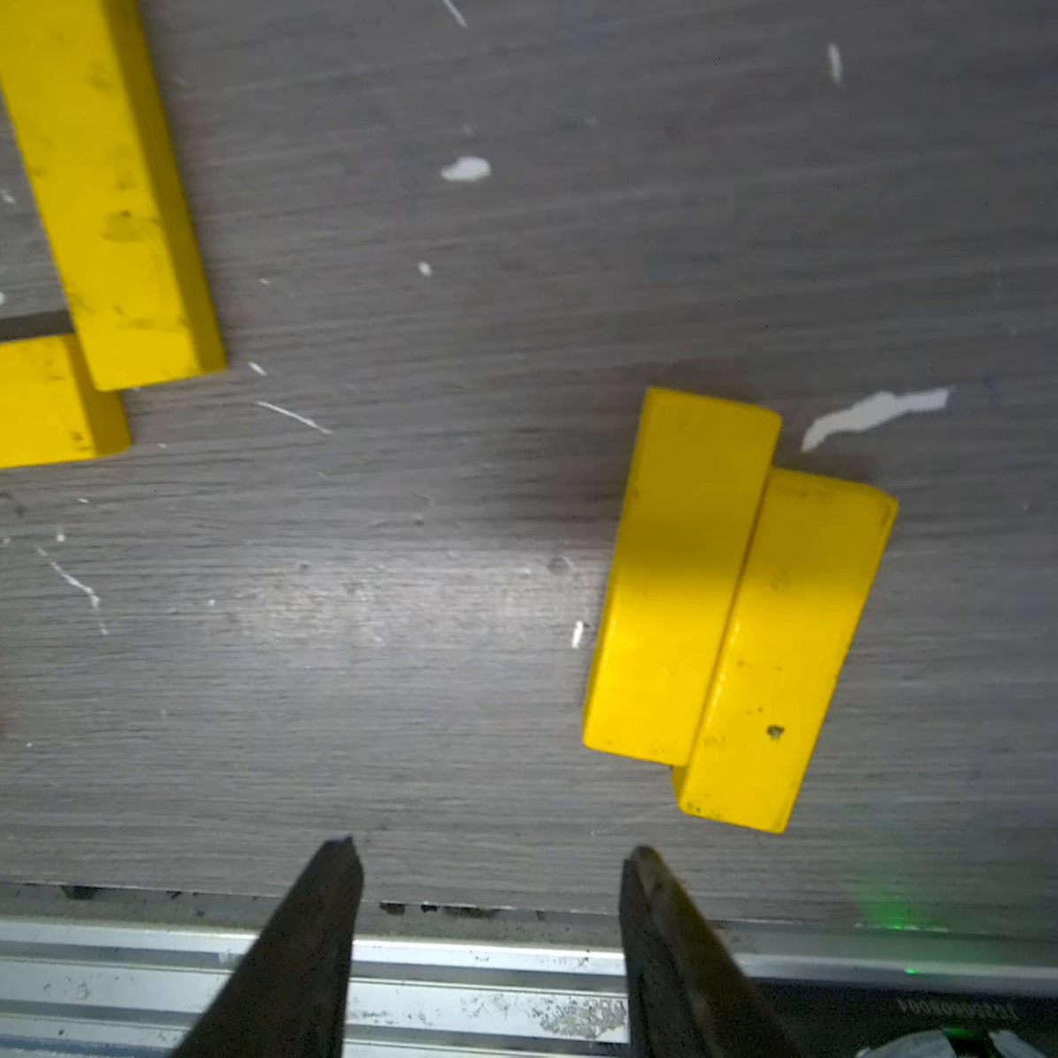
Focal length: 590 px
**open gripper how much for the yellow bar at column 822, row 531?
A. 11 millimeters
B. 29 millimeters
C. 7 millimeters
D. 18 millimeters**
B

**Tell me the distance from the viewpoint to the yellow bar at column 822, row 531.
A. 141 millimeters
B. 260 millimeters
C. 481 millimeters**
A

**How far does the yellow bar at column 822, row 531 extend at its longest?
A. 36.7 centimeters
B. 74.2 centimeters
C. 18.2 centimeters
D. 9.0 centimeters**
D

